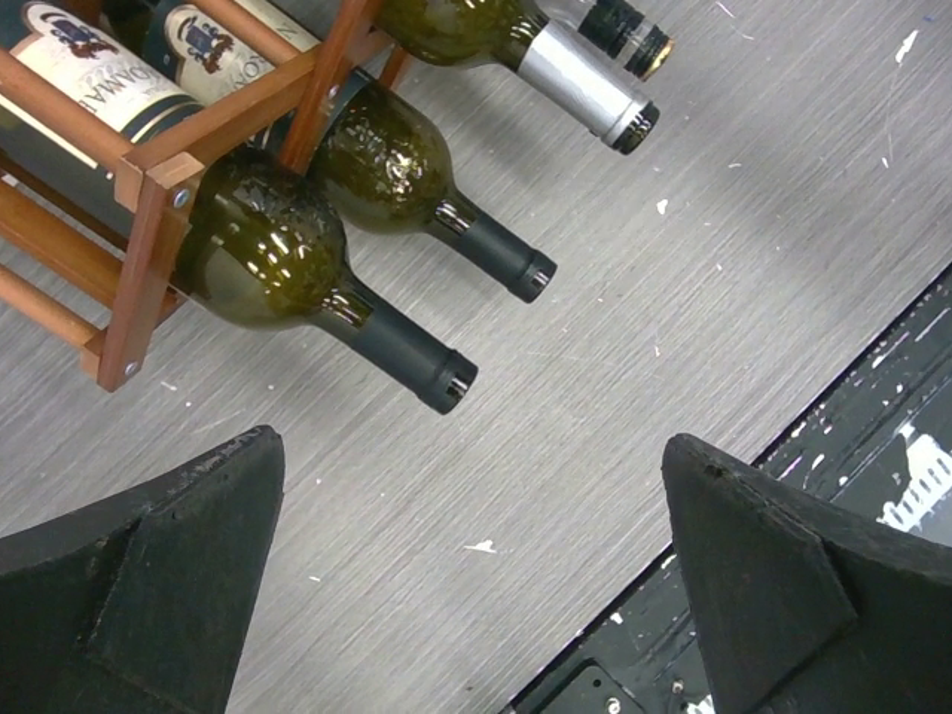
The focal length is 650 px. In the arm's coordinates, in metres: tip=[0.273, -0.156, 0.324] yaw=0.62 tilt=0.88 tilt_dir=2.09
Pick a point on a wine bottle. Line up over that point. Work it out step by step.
Wine bottle: pixel (265, 274)
Going straight down, the gripper lands at: (438, 399)
Error right in the picture: about -0.073 m
Error up in the picture: about 0.055 m
Picture right, in the arm's axes = (cos(yaw), sin(yaw)) = (cos(0.62), sin(0.62)) = (0.814, 0.581)
Picture up, in the arm's axes = (-sin(yaw), cos(yaw)) = (-0.581, 0.814)
Move = error right * picture right + error up * picture up = -0.073 * (0.814, 0.581) + 0.055 * (-0.581, 0.814) = (-0.091, 0.002) m
New position = tip + move = (0.273, -0.156) + (-0.091, 0.002) = (0.182, -0.154) m
Distance to move = sqrt((-0.091)^2 + 0.002^2) = 0.091 m
Lined up to begin with (within 0.02 m)? 0.091 >= 0.02, so no
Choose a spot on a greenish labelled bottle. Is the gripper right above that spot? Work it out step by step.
Greenish labelled bottle: pixel (457, 33)
Going straight down, the gripper lands at: (438, 399)
Error right in the picture: about 0.009 m
Error up in the picture: about 0.166 m
Picture right, in the arm's axes = (cos(yaw), sin(yaw)) = (cos(0.62), sin(0.62)) = (0.814, 0.581)
Picture up, in the arm's axes = (-sin(yaw), cos(yaw)) = (-0.581, 0.814)
Move = error right * picture right + error up * picture up = 0.009 * (0.814, 0.581) + 0.166 * (-0.581, 0.814) = (-0.089, 0.140) m
New position = tip + move = (0.273, -0.156) + (-0.089, 0.140) = (0.184, -0.016) m
Distance to move = sqrt((-0.089)^2 + 0.140^2) = 0.166 m
Lined up (within 0.02 m)? 0.166 >= 0.02, so no
